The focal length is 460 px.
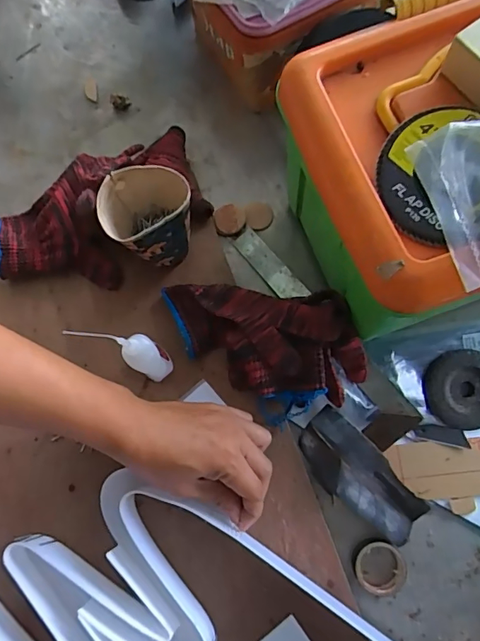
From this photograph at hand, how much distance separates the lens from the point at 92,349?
1.586 feet

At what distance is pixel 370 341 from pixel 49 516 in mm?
351

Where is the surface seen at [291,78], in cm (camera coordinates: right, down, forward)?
(3.8, -17.6, 33.9)

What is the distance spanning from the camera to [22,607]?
41.4 centimetres

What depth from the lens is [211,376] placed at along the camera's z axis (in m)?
0.455

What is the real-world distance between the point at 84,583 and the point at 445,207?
405 millimetres

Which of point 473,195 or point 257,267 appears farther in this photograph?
point 257,267

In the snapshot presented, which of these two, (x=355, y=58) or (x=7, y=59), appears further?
(x=7, y=59)

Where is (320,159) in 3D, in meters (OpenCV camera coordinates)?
(0.058, -0.116, 0.335)

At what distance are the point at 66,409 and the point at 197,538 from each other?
17.8cm

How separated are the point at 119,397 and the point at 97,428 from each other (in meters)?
0.032

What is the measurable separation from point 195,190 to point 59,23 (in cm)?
32.0

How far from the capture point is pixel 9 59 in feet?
1.926

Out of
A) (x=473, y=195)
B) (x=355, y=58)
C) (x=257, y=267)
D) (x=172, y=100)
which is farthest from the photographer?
(x=172, y=100)

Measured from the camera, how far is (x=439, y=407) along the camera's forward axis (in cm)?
44.1

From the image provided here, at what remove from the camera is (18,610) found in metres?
0.411

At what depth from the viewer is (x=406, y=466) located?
0.434 meters

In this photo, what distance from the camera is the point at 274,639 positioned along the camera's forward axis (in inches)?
15.53

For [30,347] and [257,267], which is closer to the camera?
[30,347]

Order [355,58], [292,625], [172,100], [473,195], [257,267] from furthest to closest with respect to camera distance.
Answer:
[172,100] > [257,267] > [292,625] > [355,58] > [473,195]

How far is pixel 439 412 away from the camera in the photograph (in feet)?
1.450

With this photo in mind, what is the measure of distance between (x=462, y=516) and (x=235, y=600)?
0.222 metres

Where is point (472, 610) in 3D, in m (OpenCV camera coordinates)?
(0.209, 0.261, 0.408)
